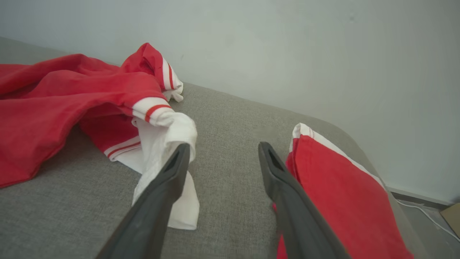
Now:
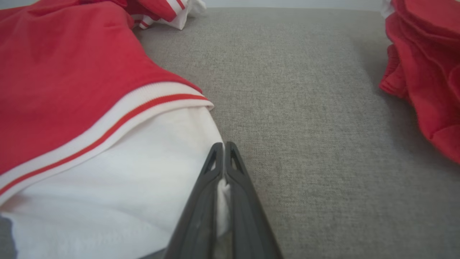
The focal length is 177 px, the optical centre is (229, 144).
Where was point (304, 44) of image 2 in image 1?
[237, 150]
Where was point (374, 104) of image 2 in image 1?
[265, 219]
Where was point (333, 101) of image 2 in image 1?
[236, 212]
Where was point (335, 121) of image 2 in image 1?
[230, 231]
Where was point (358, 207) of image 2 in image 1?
out of view
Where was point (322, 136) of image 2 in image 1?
[215, 244]
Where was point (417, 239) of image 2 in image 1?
out of view
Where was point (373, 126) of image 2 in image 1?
[257, 240]
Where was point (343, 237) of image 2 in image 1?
out of view
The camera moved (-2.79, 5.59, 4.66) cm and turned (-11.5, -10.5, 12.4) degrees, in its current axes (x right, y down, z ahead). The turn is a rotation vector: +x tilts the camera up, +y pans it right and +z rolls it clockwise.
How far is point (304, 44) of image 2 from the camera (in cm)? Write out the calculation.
Match in image 1: (237, 150)
Lens distortion: small
Without the rotation = (237, 150) rotated by (11.5, 10.5, -12.4) degrees = (268, 108)
Parallax in y = 108 - 44 = 64 px
Pixels from centre = 108 - 144 = -36 px
Depth = (focal length × move down - pixels from centre × move ahead) / parallax = (177 × 5.59 - (-36) × 4.66) / 64 = (989.43 - (-167.76)) / 64 = 1157.19 / 64 = 18.1 cm
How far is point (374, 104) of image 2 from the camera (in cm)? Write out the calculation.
Match in image 1: (265, 219)
Lens distortion: small
Without the rotation = (265, 219) rotated by (11.5, 10.5, -12.4) degrees = (309, 171)
Parallax in y = 171 - 104 = 67 px
Pixels from centre = 171 - 144 = 27 px
Depth = (focal length × move down - pixels from centre × move ahead) / parallax = (177 × 5.59 - 27 × 4.66) / 67 = (989.43 - 125.82) / 67 = 863.61 / 67 = 12.9 cm
